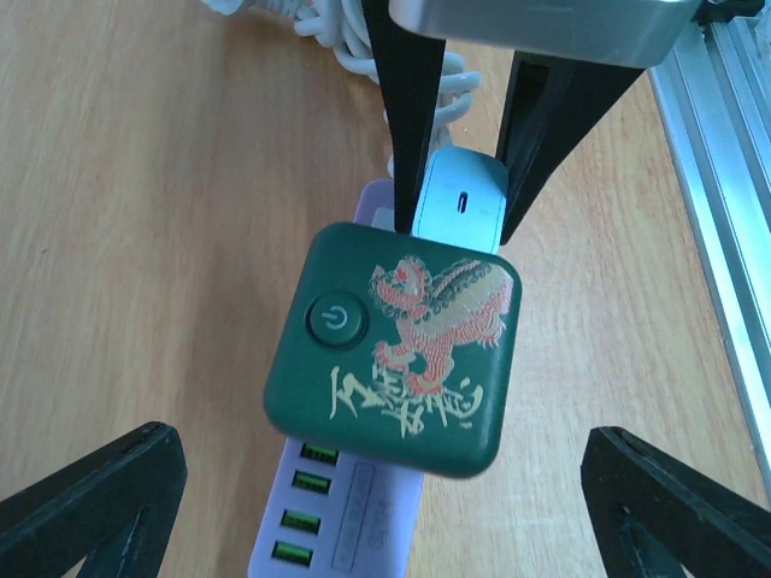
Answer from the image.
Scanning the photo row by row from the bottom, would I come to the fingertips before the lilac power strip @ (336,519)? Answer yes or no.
no
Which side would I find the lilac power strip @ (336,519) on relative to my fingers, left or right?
left
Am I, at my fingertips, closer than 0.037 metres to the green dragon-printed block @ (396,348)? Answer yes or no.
yes
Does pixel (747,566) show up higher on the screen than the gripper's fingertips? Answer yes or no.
no
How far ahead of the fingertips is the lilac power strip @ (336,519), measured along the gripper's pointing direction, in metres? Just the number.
0.015
